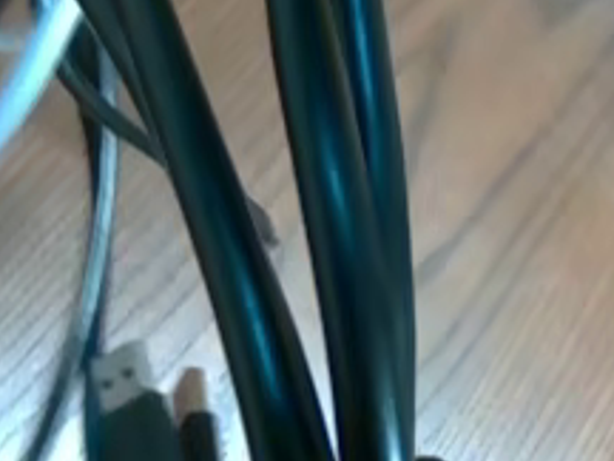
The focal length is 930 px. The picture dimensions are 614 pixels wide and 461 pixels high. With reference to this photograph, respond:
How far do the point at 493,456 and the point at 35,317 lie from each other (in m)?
0.190

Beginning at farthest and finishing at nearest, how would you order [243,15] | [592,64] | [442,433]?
[592,64] > [442,433] > [243,15]

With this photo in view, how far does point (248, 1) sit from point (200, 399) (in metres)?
0.135

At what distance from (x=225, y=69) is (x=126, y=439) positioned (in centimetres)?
12.4

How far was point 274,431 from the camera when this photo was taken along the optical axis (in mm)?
72

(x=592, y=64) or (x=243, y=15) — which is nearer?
(x=243, y=15)

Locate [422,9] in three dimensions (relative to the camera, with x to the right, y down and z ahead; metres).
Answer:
(0.045, -0.085, 0.352)

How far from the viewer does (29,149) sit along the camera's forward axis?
28.3cm

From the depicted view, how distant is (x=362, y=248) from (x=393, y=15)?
28.7 cm

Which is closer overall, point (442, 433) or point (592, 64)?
point (442, 433)

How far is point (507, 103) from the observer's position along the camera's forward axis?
1.223 ft

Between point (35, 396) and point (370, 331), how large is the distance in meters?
0.235

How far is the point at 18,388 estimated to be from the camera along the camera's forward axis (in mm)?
283

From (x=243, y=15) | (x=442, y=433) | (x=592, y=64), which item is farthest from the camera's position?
(x=592, y=64)

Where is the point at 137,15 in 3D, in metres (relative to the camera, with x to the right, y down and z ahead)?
(-0.015, -0.019, 0.082)

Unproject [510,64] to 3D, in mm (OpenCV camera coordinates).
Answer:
(84, -68, 372)

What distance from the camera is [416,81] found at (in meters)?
0.351

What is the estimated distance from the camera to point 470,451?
0.367 meters

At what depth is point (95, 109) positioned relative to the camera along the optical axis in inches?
11.48

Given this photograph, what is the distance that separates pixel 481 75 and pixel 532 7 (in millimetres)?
41

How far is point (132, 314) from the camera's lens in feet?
0.983

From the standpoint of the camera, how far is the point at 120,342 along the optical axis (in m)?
0.298
